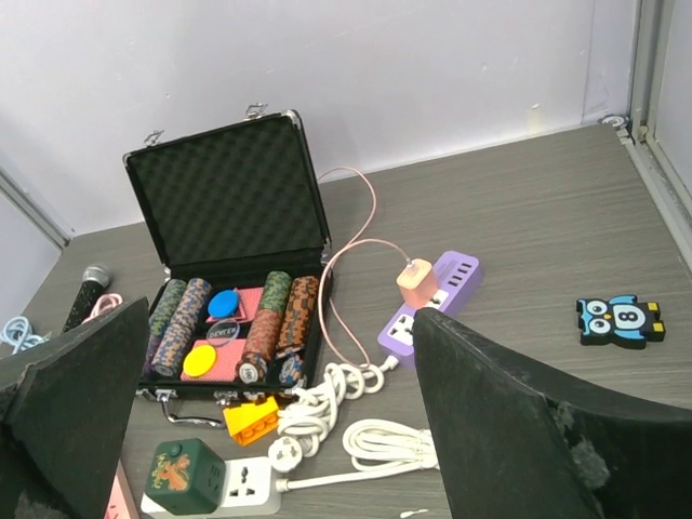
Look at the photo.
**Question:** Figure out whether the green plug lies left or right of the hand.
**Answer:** Left.

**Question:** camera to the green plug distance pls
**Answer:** 44.6 cm.

